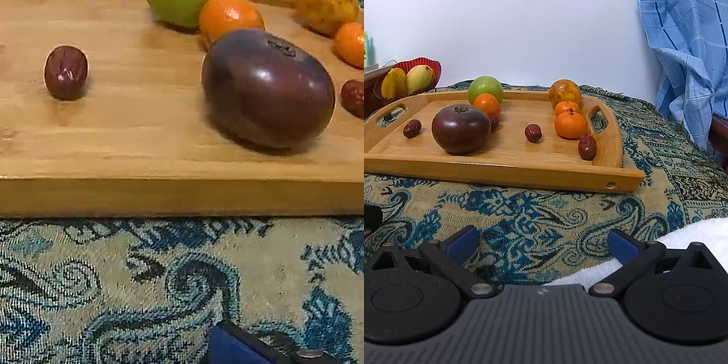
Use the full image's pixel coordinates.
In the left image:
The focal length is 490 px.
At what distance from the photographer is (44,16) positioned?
0.31 m

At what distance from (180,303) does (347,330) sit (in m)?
0.07

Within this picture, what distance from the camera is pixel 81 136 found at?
21.9cm

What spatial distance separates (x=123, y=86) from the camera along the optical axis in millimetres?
258

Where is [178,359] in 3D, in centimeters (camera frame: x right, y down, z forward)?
(0.0, 6.1, 16.3)

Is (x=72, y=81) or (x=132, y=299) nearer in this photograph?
(x=132, y=299)

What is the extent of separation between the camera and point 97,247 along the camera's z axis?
18.4 centimetres

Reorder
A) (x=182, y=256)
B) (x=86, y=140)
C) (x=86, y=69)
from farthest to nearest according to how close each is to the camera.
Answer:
(x=86, y=69) → (x=86, y=140) → (x=182, y=256)

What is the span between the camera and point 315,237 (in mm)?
218

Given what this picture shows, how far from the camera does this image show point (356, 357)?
0.593 feet

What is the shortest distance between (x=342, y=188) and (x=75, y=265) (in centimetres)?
12.0

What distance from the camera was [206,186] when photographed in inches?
7.50

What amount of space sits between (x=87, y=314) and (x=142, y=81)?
0.14 meters

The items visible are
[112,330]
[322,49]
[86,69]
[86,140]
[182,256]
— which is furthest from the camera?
[322,49]

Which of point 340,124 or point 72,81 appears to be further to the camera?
point 340,124

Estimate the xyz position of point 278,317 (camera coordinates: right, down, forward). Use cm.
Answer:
(4.0, 5.2, 18.6)

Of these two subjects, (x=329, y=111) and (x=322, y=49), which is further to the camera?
(x=322, y=49)

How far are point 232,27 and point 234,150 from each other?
0.289ft

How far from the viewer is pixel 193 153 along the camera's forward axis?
0.23 meters

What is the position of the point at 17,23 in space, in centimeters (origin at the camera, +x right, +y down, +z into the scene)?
(-10.5, -10.7, 29.9)

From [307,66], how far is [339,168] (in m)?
0.05

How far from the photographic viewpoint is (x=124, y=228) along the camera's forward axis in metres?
0.20

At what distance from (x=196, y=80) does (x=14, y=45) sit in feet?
0.36
